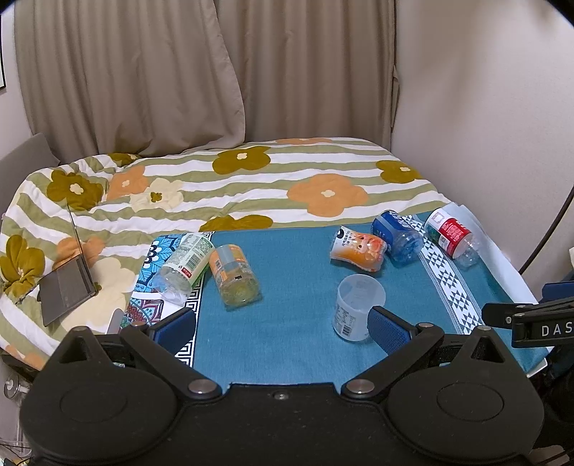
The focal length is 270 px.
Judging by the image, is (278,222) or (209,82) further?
(209,82)

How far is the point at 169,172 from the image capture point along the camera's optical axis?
1.124 metres

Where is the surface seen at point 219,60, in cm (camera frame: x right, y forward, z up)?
(-30.1, 102.0, 89.4)

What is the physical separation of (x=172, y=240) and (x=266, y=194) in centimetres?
51.3

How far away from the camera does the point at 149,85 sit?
3.578ft

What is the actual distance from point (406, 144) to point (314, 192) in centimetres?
76.9

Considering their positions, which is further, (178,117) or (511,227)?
(178,117)

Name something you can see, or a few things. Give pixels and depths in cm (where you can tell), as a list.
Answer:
- translucent plastic cup (353, 304)
- laptop (67, 275): 67.8 cm

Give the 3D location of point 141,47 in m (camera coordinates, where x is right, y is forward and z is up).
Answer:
(-0.730, 0.944, 1.044)

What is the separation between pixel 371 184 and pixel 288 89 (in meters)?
0.766

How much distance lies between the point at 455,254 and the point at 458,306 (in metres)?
0.111

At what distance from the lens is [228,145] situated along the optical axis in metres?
1.283

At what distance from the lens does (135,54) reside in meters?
0.986

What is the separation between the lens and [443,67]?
32.52 inches

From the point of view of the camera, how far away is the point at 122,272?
70.4 centimetres

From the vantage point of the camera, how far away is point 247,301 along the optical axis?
391 millimetres

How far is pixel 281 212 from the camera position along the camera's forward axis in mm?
881

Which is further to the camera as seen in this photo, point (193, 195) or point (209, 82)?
point (209, 82)
